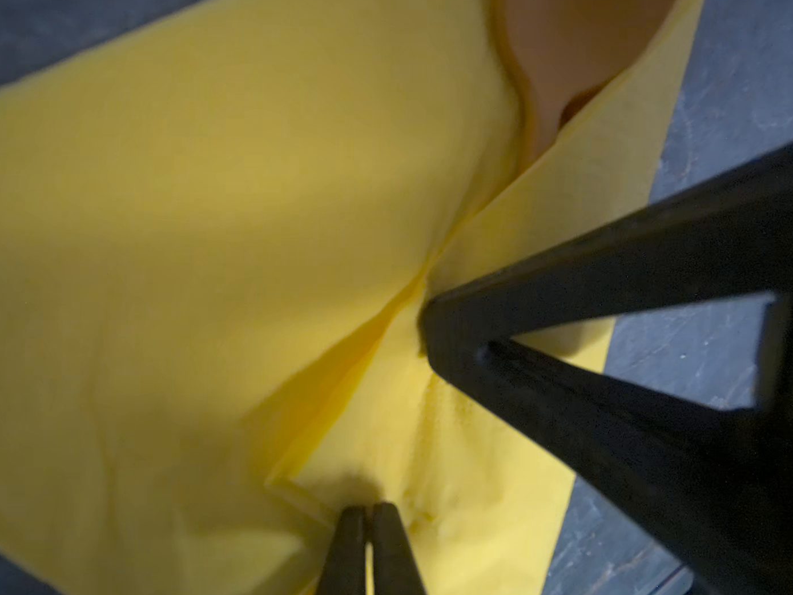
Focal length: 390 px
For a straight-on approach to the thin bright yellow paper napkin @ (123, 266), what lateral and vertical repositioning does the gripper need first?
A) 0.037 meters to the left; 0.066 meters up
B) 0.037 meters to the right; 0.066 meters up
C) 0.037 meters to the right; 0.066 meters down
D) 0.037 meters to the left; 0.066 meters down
A

